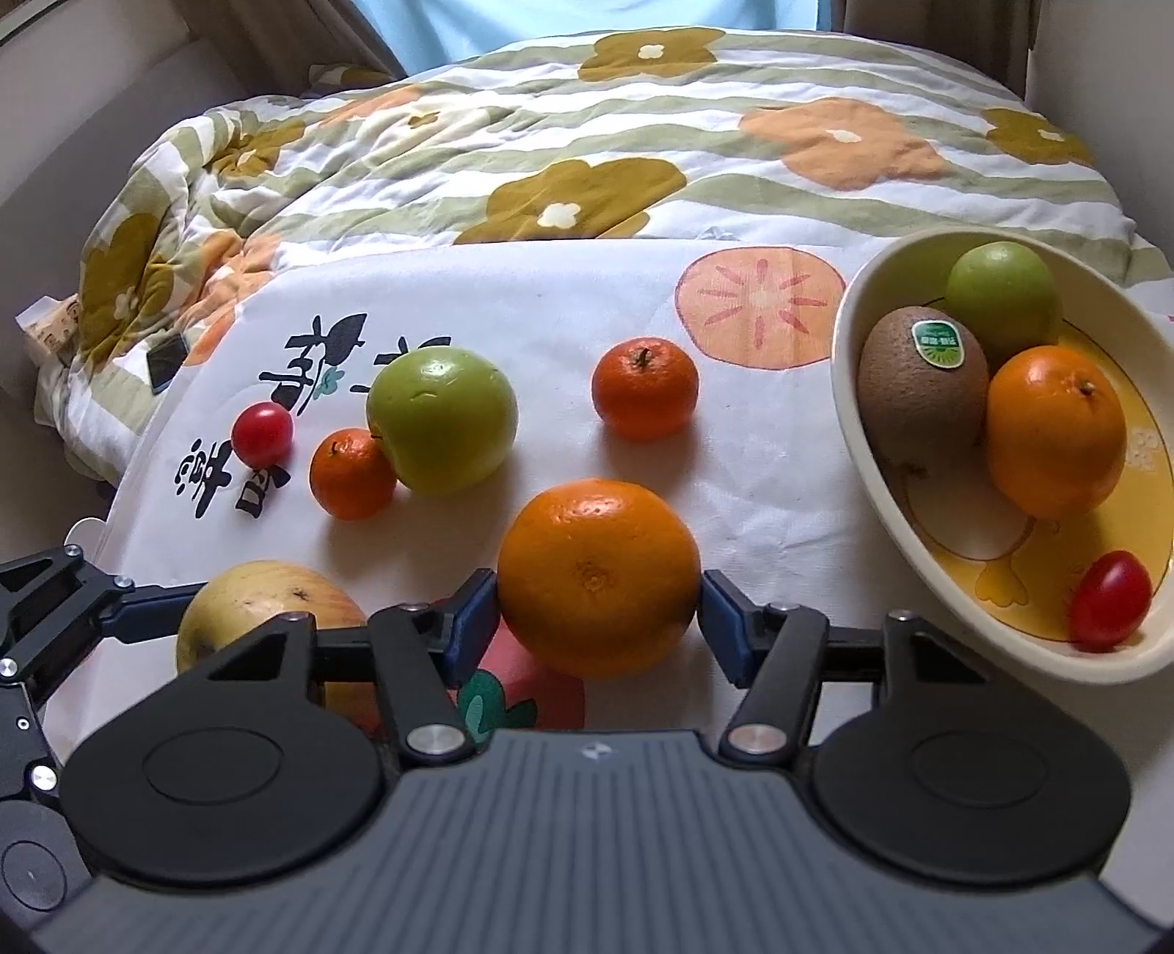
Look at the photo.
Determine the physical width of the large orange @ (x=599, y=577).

1.9 inches

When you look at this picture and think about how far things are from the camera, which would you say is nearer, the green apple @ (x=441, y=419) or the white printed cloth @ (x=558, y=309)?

The green apple

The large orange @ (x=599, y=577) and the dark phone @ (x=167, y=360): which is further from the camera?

The dark phone

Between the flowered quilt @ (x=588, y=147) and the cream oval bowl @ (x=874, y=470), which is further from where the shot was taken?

The flowered quilt

